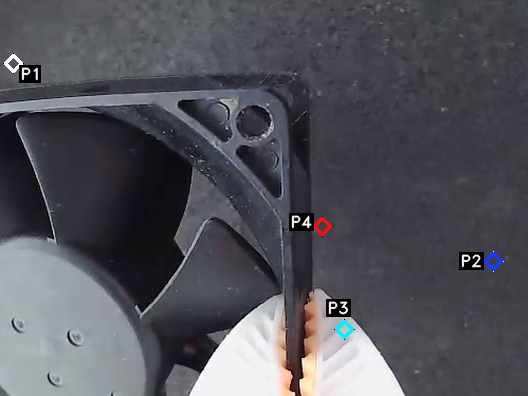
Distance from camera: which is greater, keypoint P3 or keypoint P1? Measured from the camera, the farther of keypoint P3 and keypoint P1 is keypoint P1.
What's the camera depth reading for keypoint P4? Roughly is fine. Keypoint P4 has a depth from the camera of 195 millimeters.
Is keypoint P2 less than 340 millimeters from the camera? yes
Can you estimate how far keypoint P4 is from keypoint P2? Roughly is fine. Between keypoint P2 and keypoint P4, the distance is 59 millimeters.
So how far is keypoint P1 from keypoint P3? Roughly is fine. The actual distance between keypoint P1 and keypoint P3 is close to 171 millimeters.
